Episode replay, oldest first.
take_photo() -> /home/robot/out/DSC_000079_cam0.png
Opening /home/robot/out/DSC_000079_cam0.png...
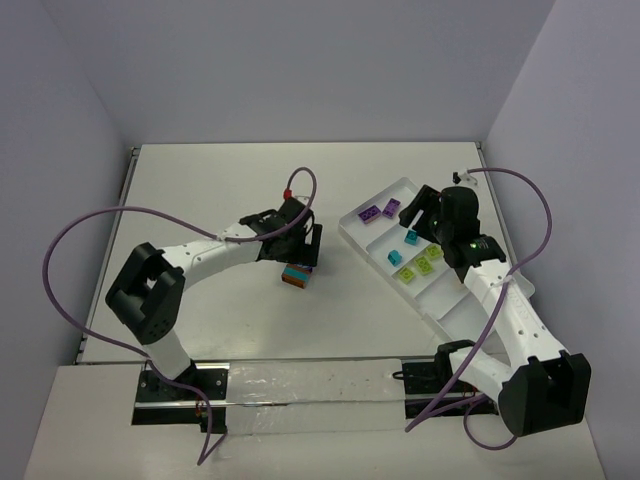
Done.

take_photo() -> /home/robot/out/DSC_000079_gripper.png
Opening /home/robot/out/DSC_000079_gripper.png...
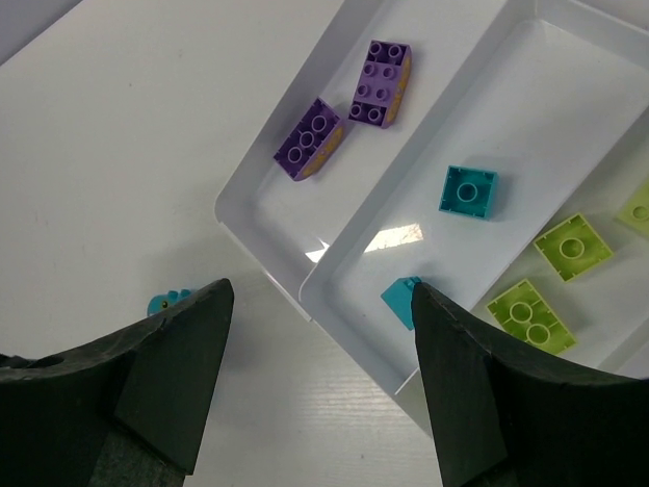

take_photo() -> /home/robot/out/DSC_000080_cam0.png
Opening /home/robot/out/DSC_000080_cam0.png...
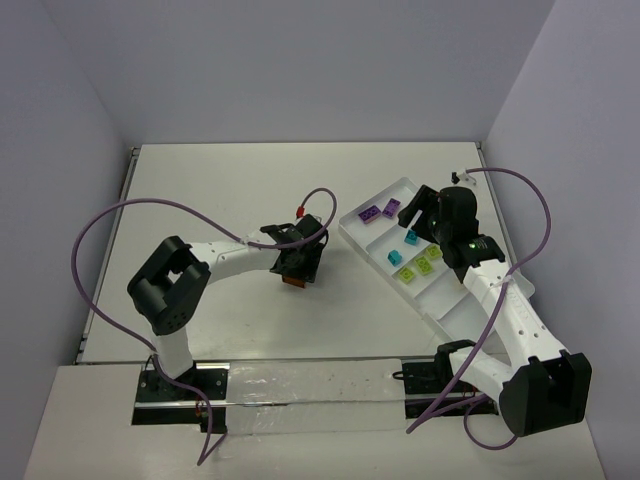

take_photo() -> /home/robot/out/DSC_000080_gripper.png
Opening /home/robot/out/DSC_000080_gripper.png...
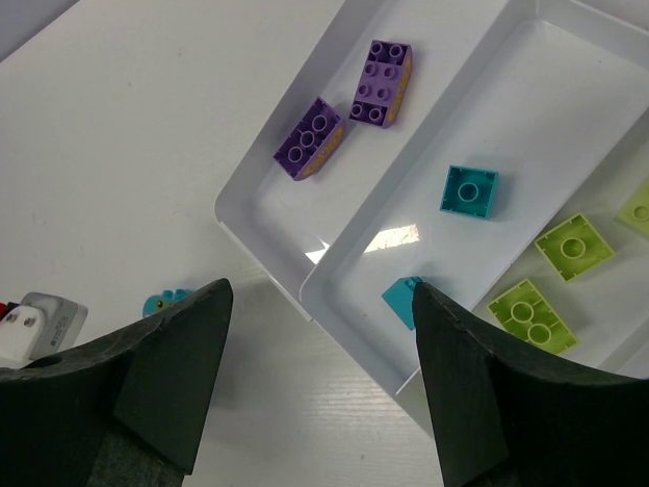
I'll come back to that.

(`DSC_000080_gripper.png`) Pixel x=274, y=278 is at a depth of 31 cm.
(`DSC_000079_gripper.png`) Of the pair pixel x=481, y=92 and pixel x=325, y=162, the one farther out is pixel x=325, y=162.
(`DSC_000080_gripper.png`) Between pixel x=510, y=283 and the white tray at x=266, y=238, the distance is 20 cm.
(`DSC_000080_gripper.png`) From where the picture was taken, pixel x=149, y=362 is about 9 cm away.
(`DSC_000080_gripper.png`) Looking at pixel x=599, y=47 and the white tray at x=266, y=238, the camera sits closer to pixel x=599, y=47.
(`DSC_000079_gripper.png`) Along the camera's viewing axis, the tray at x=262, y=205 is 37 cm out.
